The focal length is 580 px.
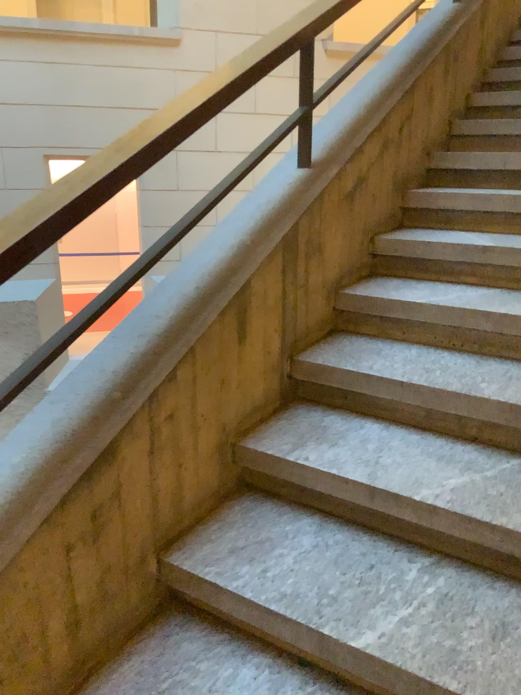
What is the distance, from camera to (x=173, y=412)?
1340mm

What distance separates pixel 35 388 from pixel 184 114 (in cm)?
70

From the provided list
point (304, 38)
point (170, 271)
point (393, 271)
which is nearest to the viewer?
point (170, 271)

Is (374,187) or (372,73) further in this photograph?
(372,73)

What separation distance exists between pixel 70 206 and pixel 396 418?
1071mm

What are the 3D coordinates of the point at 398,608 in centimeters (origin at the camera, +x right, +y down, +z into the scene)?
(29, 55, 119)

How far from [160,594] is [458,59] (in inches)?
110

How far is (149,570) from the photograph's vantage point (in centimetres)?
135

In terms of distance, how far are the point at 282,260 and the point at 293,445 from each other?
53 cm

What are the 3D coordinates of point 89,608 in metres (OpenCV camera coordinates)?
(-0.35, 0.56, 1.20)

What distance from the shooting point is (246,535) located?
1.42m

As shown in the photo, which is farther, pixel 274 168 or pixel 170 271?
pixel 274 168

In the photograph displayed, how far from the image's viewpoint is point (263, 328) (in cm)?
165

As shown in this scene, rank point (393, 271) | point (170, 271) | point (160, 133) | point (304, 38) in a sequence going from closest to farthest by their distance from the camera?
point (160, 133) → point (170, 271) → point (304, 38) → point (393, 271)

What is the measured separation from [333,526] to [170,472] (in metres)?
0.44

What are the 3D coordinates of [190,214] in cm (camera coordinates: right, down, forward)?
(-18, -33, 149)

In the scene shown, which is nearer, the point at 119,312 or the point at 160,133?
the point at 160,133

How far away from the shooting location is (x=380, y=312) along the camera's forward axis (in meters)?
1.96

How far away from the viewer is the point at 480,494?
1.33 metres

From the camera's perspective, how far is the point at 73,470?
1.12m

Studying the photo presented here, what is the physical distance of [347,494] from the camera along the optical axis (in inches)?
56.1

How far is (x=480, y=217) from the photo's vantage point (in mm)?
2301

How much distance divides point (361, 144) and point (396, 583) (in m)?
1.48
